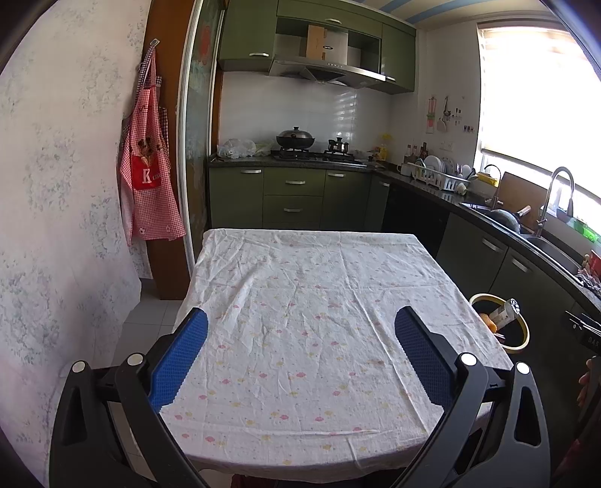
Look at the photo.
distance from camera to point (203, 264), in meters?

~0.486 m.

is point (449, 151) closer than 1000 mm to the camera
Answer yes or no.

No.

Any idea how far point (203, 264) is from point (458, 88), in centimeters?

~209.0 cm.

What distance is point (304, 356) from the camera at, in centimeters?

~30.1 cm.

